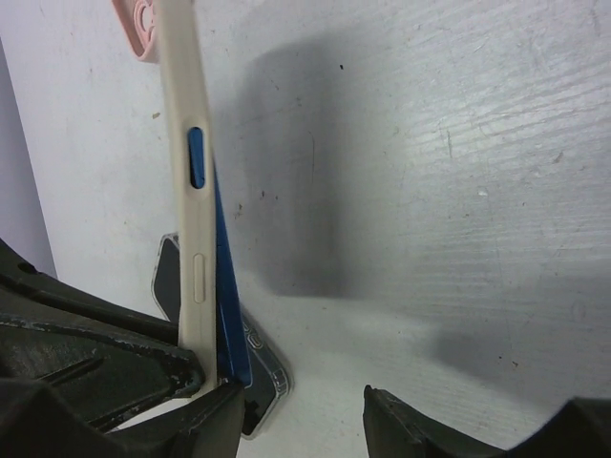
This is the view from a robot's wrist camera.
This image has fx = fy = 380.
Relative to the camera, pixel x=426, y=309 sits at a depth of 15.3 centimetres.
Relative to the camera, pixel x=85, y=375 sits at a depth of 12.3 centimetres.
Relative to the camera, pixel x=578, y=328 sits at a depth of 11.8 centimetres.
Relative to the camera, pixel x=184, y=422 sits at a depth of 8.6 centimetres.
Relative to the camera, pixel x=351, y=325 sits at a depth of 18.3 centimetres.
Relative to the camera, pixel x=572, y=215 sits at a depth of 11.2 centimetres.
